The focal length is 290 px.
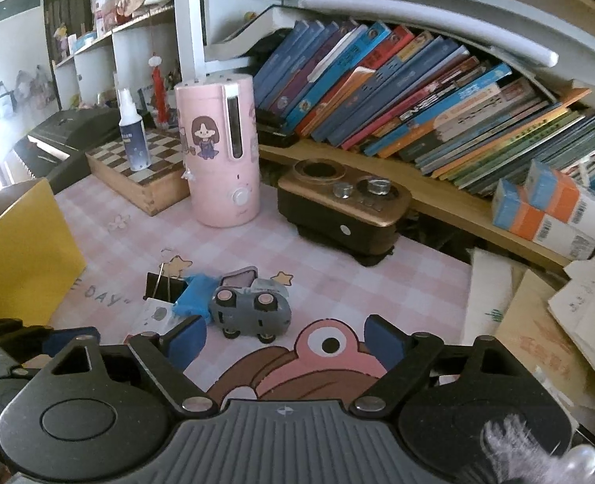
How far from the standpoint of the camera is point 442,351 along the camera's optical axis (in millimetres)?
78

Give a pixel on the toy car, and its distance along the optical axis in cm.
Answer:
[251,306], 20.1 cm

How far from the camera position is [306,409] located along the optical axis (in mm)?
55

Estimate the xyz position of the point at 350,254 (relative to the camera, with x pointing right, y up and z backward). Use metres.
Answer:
(0.054, -0.013, -0.298)

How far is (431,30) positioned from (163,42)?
0.753 m

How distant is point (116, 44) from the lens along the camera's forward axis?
0.529 metres

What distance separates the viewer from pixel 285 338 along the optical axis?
22.3 centimetres

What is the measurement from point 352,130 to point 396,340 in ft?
1.148

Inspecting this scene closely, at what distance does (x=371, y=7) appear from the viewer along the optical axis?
0.801 ft

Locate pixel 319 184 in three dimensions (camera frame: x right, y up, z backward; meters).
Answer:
(0.022, 0.058, -0.295)

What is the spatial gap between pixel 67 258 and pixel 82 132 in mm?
523

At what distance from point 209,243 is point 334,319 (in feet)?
0.519

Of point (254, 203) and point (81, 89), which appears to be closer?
point (254, 203)

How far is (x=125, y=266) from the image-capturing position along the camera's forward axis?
0.910 ft

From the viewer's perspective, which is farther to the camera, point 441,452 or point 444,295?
point 444,295

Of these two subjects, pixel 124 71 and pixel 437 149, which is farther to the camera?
pixel 124 71

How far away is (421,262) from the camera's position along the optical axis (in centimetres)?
29.0

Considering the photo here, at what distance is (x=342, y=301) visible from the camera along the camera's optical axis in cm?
25.1
